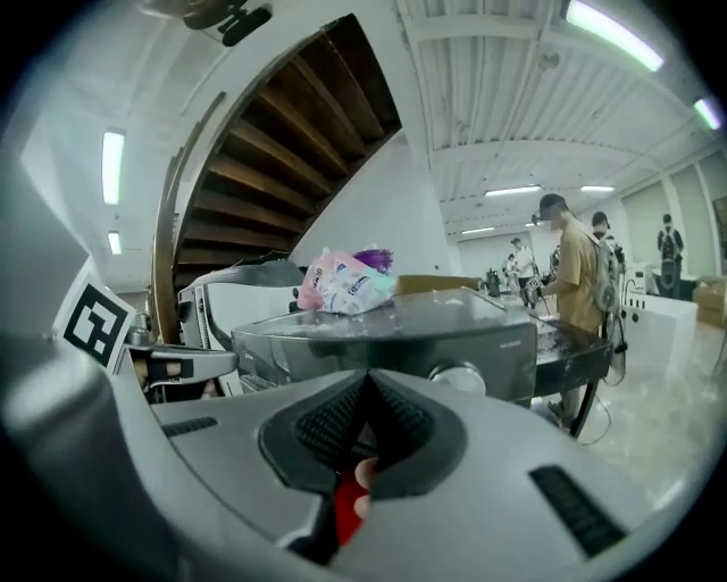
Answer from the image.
Tell me by how much point (501, 163) is farther from the camera than point (280, 340).
(a) 0.96m
(b) 1.68m
Answer:
b
In the actual world, point (451, 135) is how far from point (344, 194)?
(a) 0.22m
(b) 0.42m
(c) 1.54m
(d) 0.80m
Answer:
c
Can you tell how far point (344, 194) is from the camera?
(a) 1.68m
(b) 1.10m
Answer:
a
Camera-to-point (397, 351) range?
(a) 0.19m
(b) 0.53m
(c) 0.88m
(d) 0.31m
Answer:
a
